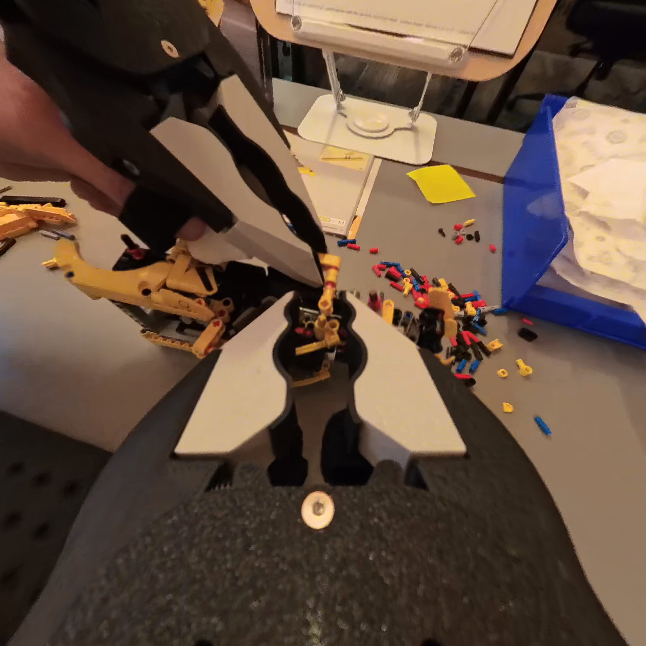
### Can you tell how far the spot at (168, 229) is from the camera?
In camera coordinates, the spot at (168, 229) has a depth of 12 centimetres.

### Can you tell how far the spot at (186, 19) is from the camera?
In camera coordinates, the spot at (186, 19) has a depth of 11 centimetres.

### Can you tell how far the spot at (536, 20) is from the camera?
In camera coordinates, the spot at (536, 20) has a depth of 28 centimetres.

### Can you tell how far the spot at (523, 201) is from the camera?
In camera coordinates, the spot at (523, 201) has a depth of 32 centimetres.

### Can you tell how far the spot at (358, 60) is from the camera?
In camera coordinates, the spot at (358, 60) has a depth of 220 centimetres.

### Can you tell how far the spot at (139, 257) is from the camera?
In camera coordinates, the spot at (139, 257) has a depth of 16 centimetres.

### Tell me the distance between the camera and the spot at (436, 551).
Seen from the camera, the spot at (436, 551) lies at a depth of 4 centimetres.

